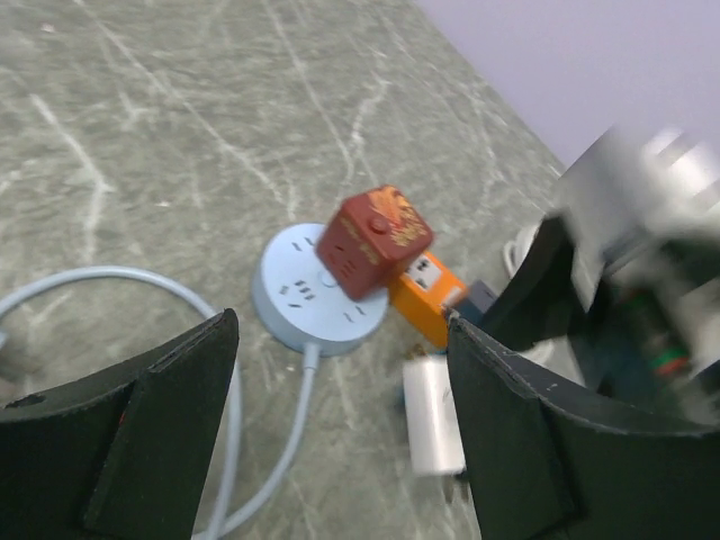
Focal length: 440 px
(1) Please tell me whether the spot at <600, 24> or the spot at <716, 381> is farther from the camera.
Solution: The spot at <600, 24>.
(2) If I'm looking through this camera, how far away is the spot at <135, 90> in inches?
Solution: 14.9 inches.
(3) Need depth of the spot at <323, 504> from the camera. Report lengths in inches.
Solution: 10.7 inches.
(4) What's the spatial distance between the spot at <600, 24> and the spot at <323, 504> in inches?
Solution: 28.0 inches.
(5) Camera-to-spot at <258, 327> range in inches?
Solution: 12.4 inches.
